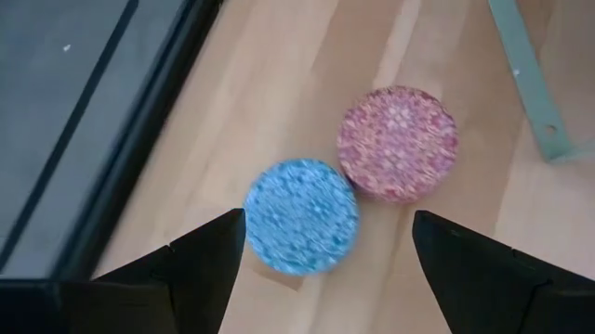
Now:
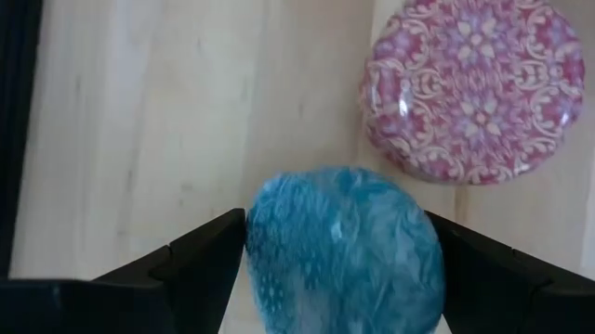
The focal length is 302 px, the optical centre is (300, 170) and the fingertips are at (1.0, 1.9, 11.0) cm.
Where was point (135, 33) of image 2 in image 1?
[232, 90]
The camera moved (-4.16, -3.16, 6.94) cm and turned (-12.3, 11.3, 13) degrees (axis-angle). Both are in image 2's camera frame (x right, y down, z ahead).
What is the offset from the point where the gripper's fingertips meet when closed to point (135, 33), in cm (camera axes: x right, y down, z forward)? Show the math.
Same point in image 1: (232, 90)
Lens distortion: small
Without the rotation = (232, 90) rotated by (12.3, -11.3, -13) degrees = (129, 35)
Parallax in x = 129 − 135 = -6 px, too small to triangulate
Depth ≈ 13.0 cm
Right of the camera = (x − centre x) × depth ÷ focal length = (135 − 300) × 13.0 ÷ 302 = -7.1 cm
Down from the camera = (y − centre y) × depth ÷ focal length = (33 − 170) × 13.0 ÷ 302 = -5.9 cm
Offset = (right, down, depth) − fingertips = (-7.1, -5.9, 13.0) − (1.0, 1.9, 11.0) = (-8.1, -7.8, 2.0) cm
Between the fingers? no
